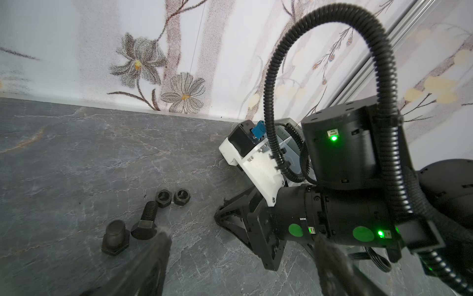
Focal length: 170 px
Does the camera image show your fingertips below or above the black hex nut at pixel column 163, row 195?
below

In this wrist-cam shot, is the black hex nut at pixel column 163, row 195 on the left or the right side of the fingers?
left

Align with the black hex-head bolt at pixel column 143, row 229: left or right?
left

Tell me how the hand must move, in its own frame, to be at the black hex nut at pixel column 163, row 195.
11.2 cm left, 8.0 cm down and 12.5 cm forward

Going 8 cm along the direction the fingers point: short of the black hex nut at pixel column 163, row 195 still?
yes

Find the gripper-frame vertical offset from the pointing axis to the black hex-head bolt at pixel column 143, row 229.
7.6 cm down

